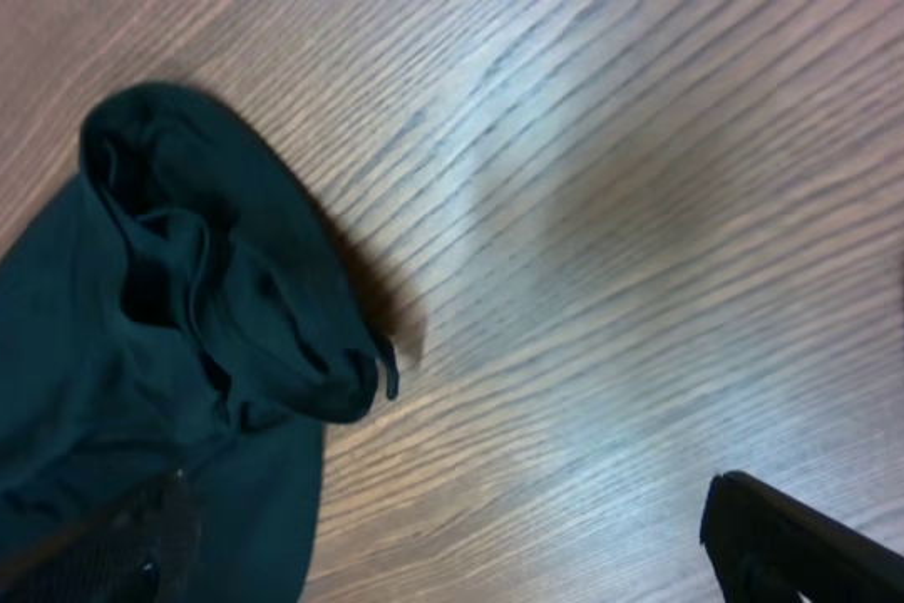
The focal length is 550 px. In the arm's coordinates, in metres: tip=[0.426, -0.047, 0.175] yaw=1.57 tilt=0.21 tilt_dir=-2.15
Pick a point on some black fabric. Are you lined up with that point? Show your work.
Black fabric: pixel (159, 349)
Where the gripper would land: (518, 259)
Error right in the image ≈ -0.181 m
Error up in the image ≈ -0.048 m
Image right, in the arm's axes = (cos(yaw), sin(yaw)) = (cos(1.57), sin(1.57)) = (0.001, 1.000)
Image up, in the arm's axes = (-sin(yaw), cos(yaw)) = (-1.000, 0.001)
Move = error right × image right + error up × image up = -0.181 × (0.001, 1.000) + (-0.048) × (-1.000, 0.001) = (0.048, -0.181) m
New position = tip + move = (0.426, -0.047) + (0.048, -0.181) = (0.474, -0.228) m
Length of the move = √(0.048² + (-0.181)²) = 0.187 m
Lined up (within 0.02 m)? 0.187 ≥ 0.02, so no
